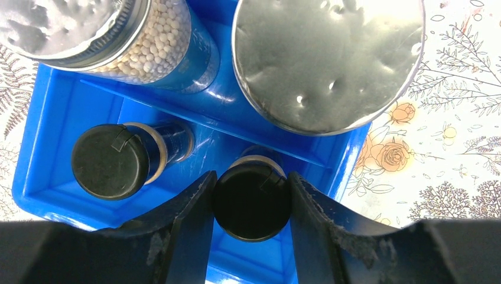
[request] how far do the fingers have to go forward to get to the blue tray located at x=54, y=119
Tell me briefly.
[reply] Approximately 0.037 metres.
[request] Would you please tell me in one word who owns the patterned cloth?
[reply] Unknown
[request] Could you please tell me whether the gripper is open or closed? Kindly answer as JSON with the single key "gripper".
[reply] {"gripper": "closed"}
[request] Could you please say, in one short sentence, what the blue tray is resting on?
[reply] The blue tray is on a white cloth printed with flowers and leaves.
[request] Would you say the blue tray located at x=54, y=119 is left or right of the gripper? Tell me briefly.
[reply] The answer is left.
